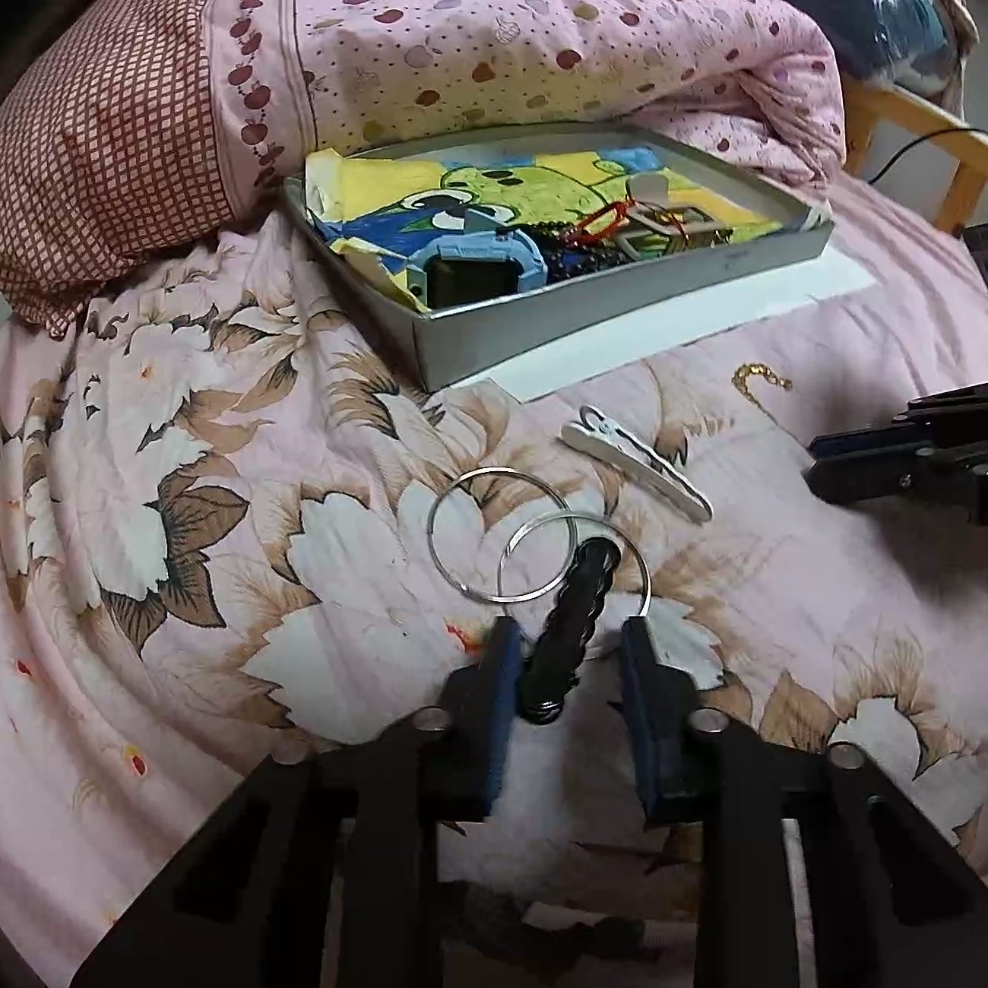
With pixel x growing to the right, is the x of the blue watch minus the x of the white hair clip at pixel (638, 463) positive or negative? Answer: negative
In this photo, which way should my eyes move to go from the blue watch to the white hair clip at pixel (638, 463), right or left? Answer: right
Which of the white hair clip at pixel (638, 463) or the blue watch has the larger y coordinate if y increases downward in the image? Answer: the white hair clip
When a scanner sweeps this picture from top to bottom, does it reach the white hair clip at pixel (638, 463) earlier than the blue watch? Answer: no
